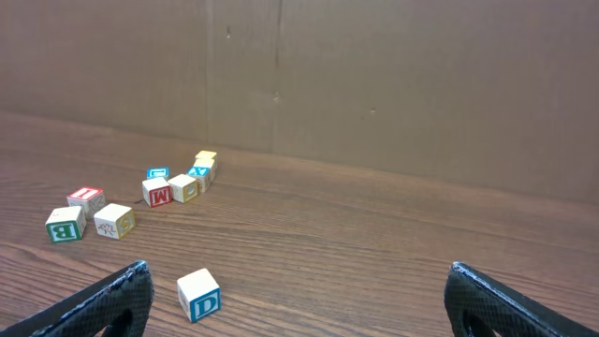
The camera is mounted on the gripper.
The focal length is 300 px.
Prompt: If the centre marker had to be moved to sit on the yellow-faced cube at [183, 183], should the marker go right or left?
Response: Left.

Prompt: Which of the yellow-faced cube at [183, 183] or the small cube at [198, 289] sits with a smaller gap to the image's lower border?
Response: The small cube.

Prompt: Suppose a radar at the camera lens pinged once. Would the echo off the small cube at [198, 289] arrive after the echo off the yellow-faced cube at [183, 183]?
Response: No.

